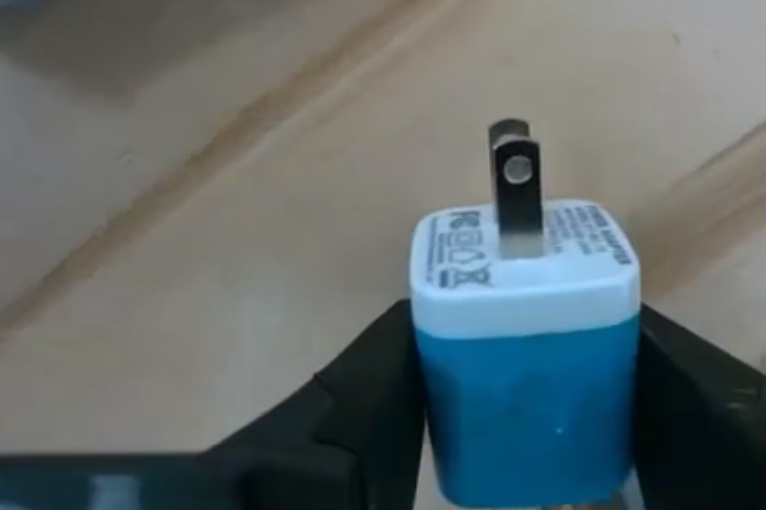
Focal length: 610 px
approx. length of the teal-and-white charger plug: 58 millimetres
sensor-to-teal-and-white charger plug distance: 86 millimetres
the teal-and-white charger plug grasp width: 31 millimetres
